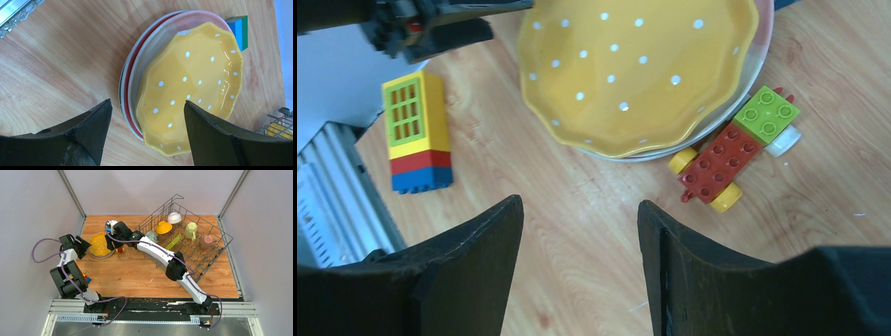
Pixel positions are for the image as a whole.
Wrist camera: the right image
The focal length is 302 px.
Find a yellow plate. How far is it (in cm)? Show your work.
Location: (634, 70)
Edge pixels: (521, 80), (755, 80)
Span in pixels = 755 - 521 = 234 px
Physical span ≈ 19.2 cm
Depth = focal length · physical span / span in pixels = 302 · 19.2 / 234 = 24.8 cm
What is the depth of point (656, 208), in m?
0.13
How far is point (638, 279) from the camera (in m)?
0.29
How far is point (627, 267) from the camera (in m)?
0.29
